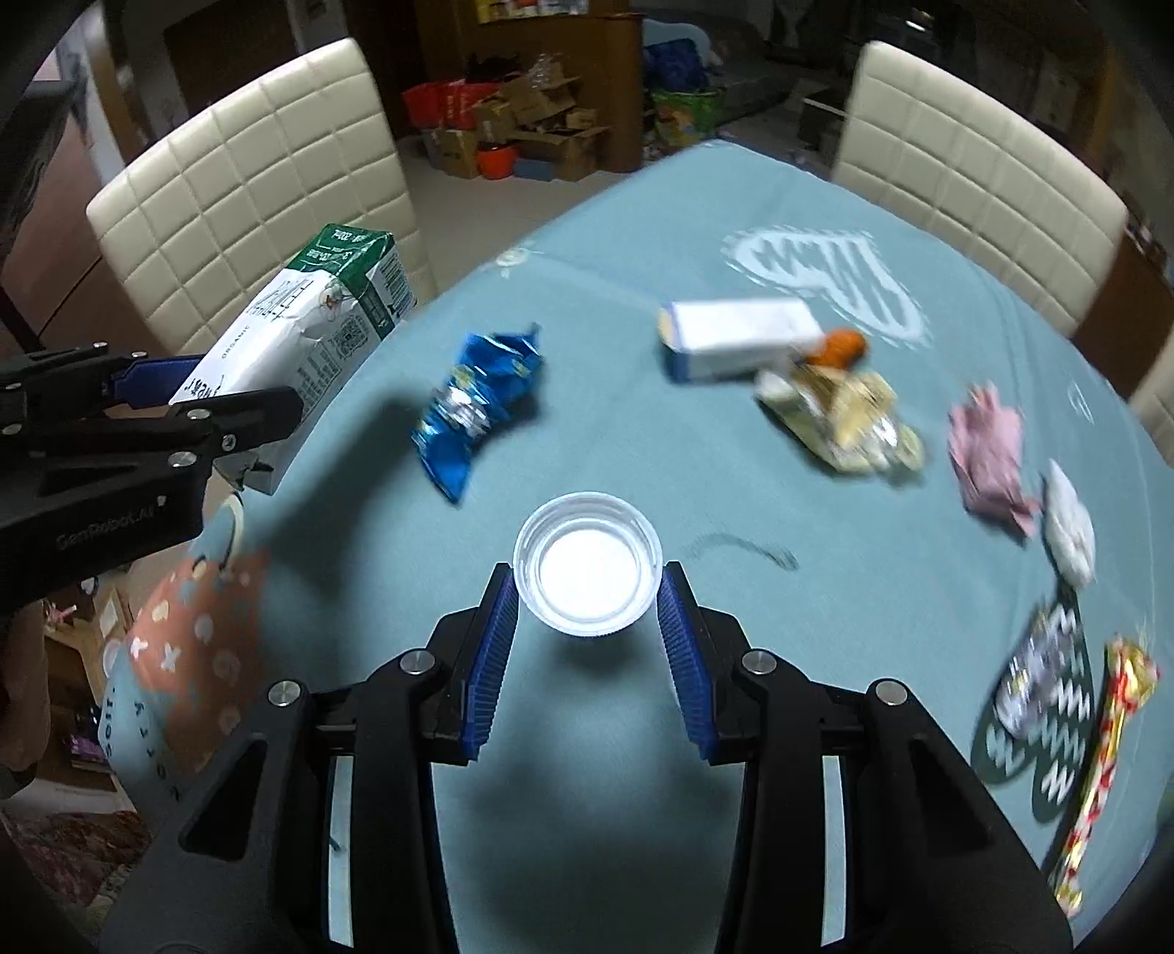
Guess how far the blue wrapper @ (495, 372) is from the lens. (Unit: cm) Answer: It's 19.5 centimeters away.
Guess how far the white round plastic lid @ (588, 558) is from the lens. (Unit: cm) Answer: It's 12.9 centimeters away.
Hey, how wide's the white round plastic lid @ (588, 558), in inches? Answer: I'd say 1.6 inches.
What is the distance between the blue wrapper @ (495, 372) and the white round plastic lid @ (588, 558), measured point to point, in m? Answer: Best guess: 0.104 meters.
